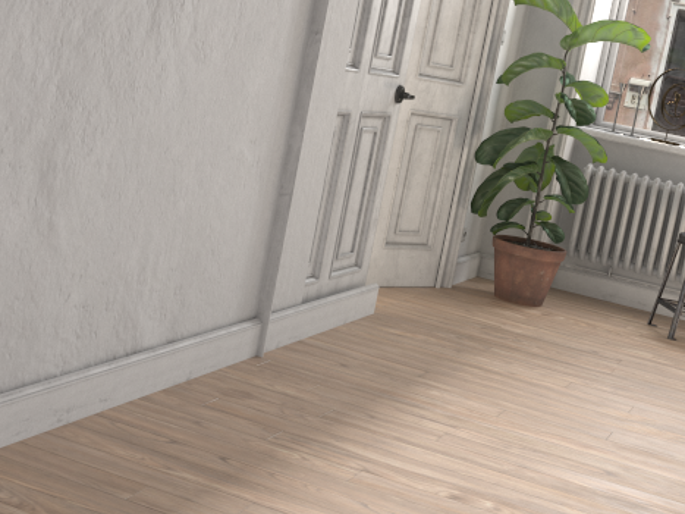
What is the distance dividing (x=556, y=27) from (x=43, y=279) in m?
4.53

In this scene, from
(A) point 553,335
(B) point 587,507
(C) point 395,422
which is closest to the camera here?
(B) point 587,507

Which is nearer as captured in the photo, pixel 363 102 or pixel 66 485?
pixel 66 485

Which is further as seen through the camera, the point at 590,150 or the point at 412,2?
the point at 590,150

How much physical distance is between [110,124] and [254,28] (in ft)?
2.73

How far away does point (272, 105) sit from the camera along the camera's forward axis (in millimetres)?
4389

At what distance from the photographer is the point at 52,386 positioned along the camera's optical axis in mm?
3462

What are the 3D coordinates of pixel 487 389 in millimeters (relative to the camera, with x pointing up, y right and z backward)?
(-492, 540, -4880)

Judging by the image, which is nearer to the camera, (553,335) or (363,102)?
(363,102)

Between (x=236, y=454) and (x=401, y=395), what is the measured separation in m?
1.07

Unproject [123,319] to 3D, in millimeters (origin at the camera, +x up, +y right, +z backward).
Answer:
(-181, -637, -3793)

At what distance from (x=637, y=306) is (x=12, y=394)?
15.8 ft

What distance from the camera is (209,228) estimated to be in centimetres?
417

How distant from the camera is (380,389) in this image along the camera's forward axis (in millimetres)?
4580

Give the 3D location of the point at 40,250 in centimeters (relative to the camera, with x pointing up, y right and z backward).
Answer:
(2, -77, -330)

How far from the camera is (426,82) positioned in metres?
6.39

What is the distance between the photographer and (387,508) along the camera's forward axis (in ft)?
11.2

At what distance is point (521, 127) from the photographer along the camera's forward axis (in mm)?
6778

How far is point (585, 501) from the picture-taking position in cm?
380

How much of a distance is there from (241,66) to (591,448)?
1.71 metres

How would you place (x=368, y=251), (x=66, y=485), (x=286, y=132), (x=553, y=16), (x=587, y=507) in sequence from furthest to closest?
(x=553, y=16), (x=368, y=251), (x=286, y=132), (x=587, y=507), (x=66, y=485)

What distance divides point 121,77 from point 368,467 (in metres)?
1.29

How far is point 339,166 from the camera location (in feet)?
17.0
